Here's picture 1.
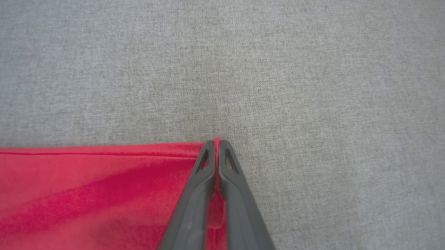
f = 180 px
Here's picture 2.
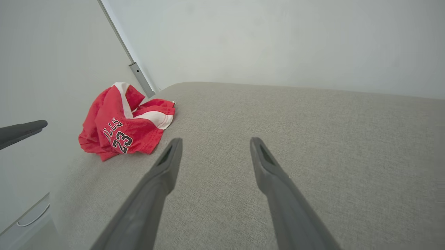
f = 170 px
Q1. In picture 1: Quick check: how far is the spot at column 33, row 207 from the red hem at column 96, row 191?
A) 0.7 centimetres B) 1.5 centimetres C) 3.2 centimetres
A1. C)

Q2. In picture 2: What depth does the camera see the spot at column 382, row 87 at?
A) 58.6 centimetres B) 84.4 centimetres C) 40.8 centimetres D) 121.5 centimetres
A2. C)

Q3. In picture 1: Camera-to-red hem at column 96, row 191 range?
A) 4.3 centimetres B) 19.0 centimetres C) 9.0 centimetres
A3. C)

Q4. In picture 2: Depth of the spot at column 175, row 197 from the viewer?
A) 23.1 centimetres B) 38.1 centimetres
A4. A)

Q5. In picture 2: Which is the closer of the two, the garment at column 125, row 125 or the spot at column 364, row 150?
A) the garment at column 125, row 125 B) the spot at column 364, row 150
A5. B)

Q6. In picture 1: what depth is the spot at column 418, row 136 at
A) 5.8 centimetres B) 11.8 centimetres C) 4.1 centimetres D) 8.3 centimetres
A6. B)

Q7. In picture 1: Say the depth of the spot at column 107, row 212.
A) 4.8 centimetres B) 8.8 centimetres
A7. B)

